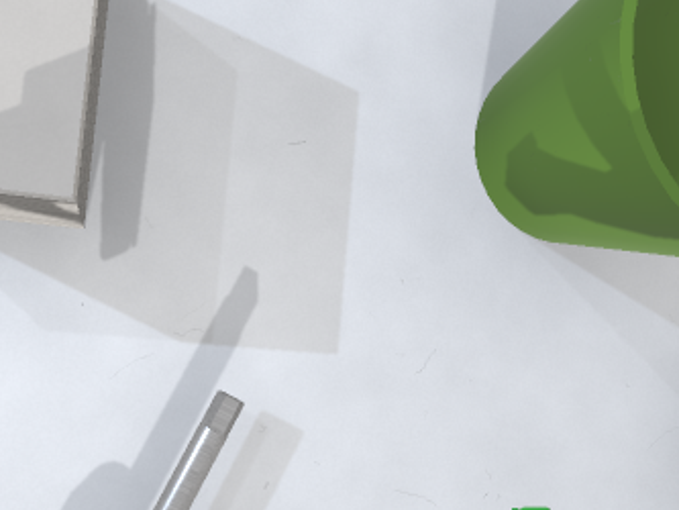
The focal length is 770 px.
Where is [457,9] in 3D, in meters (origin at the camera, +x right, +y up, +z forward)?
(0.038, 0.078, 0.248)

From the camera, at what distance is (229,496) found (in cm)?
21.7

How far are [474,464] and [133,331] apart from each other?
11.2 centimetres

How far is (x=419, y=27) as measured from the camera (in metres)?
0.24

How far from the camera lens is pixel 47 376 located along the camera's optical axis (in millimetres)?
205

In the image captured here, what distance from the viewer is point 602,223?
0.637 ft

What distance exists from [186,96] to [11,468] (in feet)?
0.37

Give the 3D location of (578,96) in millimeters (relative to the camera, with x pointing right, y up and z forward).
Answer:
(54, 36, 176)

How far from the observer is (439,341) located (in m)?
0.24

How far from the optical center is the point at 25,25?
0.512 ft

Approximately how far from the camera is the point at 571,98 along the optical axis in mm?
179

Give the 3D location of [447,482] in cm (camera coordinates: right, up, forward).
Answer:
(3.3, -7.0, 23.6)

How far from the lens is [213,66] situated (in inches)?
8.82

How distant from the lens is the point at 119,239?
0.21 m
